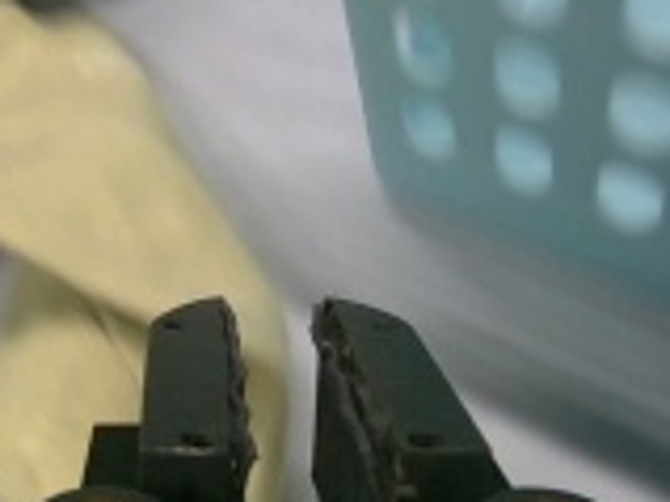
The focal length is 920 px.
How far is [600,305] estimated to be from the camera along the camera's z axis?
5.66 inches

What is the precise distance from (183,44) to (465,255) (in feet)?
0.265

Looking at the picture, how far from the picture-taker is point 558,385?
0.448 feet

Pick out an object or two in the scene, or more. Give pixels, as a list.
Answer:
- sock [2,128]

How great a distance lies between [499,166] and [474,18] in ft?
0.085

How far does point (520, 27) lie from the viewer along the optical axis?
4.54 inches

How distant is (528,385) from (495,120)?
0.038 metres

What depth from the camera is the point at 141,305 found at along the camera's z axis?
113mm

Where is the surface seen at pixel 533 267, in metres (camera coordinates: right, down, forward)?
(0.030, 0.003, 0.149)

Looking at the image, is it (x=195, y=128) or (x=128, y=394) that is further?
(x=195, y=128)

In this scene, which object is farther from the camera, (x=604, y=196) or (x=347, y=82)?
(x=347, y=82)

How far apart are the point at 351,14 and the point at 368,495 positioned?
77 mm

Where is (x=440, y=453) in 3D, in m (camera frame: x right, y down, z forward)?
(0.008, 0.016, 0.072)

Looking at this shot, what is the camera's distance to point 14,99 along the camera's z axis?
166mm

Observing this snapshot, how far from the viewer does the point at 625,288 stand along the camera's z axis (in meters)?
0.144

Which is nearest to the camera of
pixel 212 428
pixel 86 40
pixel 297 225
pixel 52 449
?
pixel 212 428

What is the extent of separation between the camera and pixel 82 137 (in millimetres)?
143

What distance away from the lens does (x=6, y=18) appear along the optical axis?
0.610 feet
